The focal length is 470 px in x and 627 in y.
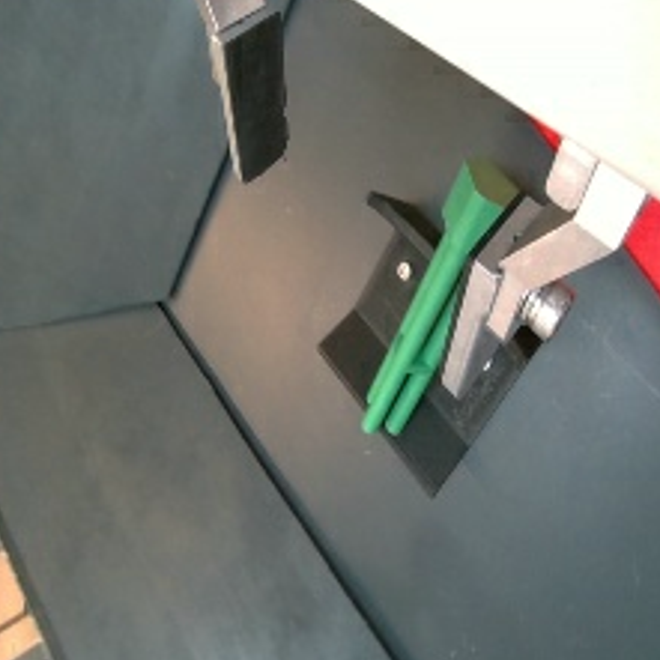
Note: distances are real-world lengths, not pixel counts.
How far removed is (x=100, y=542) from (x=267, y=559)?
149 mm

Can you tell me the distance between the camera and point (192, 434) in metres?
0.443

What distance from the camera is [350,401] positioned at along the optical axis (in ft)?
1.283

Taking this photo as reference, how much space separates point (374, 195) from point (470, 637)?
0.853 ft

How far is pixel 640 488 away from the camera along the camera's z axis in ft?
0.952

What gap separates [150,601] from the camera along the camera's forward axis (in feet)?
1.278

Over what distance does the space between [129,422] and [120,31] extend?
26.0 centimetres

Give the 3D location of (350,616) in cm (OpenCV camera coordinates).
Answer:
(1.8, 18.1, 38.8)

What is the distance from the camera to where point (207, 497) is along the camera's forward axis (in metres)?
0.422

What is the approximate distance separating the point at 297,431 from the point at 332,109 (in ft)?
0.690

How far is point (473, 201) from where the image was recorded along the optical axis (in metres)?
0.229

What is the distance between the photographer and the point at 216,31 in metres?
0.124

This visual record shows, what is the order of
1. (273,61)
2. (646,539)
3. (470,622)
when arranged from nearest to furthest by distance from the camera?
(273,61), (646,539), (470,622)

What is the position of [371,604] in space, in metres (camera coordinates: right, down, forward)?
(0.036, 0.176, 0.395)

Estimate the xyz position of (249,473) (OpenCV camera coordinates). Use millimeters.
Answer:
(-75, 100, 430)

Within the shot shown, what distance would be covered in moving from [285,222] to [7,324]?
0.309 metres

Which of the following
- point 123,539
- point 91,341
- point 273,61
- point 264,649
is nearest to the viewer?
point 273,61

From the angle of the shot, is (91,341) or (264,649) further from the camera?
(91,341)

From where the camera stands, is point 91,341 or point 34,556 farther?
point 91,341

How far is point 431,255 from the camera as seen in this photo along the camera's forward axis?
0.289 m

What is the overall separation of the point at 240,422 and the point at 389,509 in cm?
16.4

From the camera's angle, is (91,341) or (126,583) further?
(91,341)

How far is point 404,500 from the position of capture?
1.224 feet
